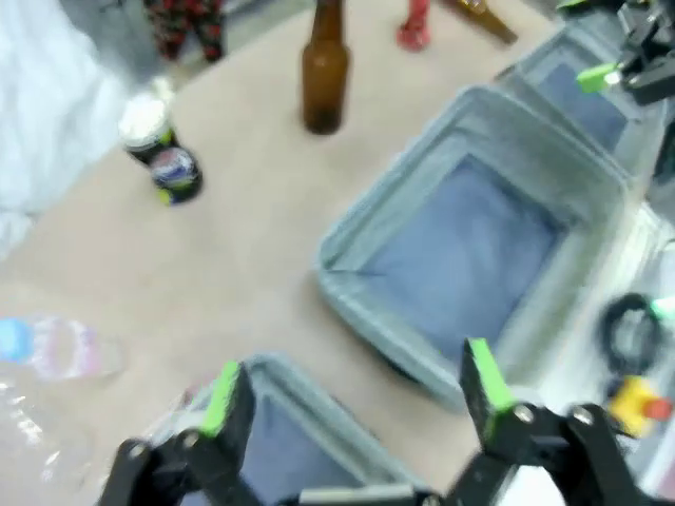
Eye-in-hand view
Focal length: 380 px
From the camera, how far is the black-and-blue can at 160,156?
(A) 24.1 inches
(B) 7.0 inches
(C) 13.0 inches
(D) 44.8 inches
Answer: C
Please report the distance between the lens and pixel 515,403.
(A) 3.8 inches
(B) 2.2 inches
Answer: A
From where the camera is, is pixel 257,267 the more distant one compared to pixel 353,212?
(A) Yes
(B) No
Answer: A
